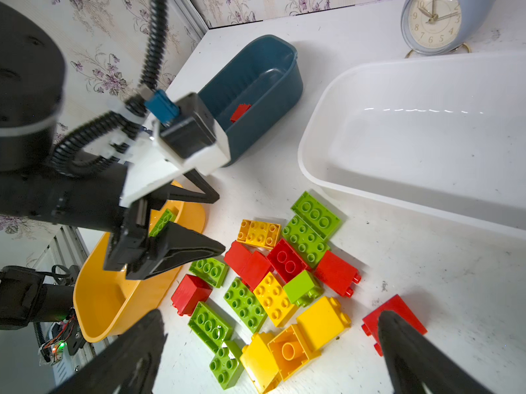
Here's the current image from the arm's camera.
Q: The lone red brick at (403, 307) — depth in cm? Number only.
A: 18.9
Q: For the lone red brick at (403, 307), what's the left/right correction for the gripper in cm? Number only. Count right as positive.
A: +11.7
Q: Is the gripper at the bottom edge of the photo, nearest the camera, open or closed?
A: The gripper nearest the camera is open.
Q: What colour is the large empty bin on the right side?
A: The large empty bin is white.
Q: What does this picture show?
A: A black robot arm reaches over a white table scattered with red, yellow and green toy bricks, with several plastic bins and a clock around them.
